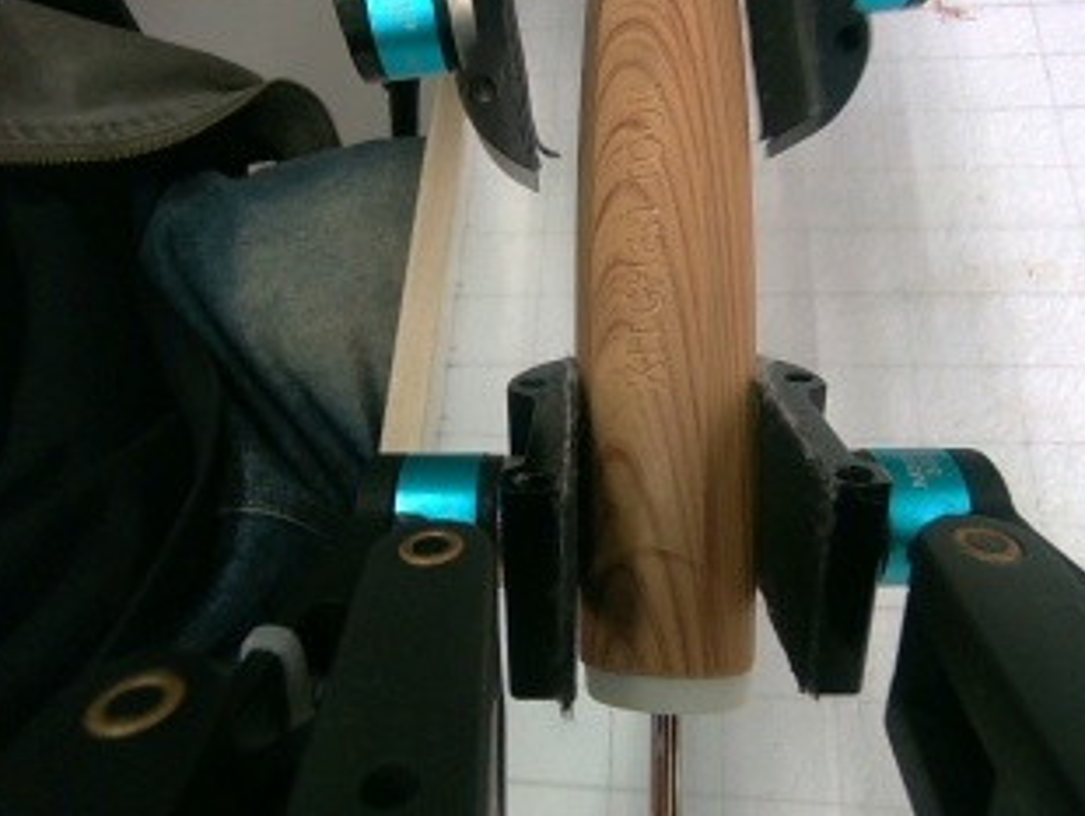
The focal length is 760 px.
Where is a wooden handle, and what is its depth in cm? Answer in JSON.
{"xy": [666, 288], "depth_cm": 8.3}
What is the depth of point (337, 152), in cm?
35.1
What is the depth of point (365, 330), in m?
0.299
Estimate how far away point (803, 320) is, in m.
0.196
